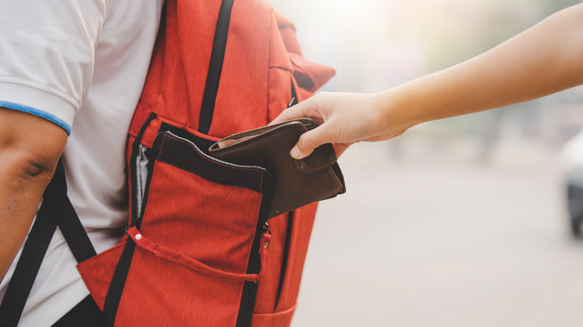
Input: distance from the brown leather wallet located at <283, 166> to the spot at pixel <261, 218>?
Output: 0.048 m
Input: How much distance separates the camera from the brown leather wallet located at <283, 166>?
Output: 0.481 m
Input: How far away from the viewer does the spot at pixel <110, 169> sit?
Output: 0.499 m
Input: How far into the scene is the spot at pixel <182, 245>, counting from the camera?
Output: 0.483 m
